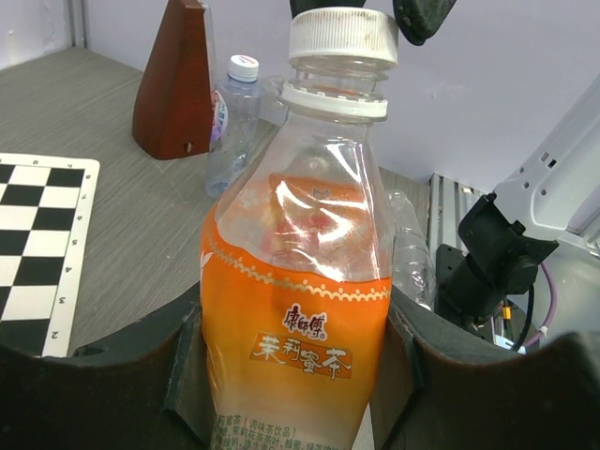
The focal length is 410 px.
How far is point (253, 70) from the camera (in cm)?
43.7
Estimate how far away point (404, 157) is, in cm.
74.2
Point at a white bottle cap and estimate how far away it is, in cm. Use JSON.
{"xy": [242, 67], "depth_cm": 43.1}
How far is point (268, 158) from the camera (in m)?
0.106
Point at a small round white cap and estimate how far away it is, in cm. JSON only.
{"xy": [333, 32], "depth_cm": 9.9}
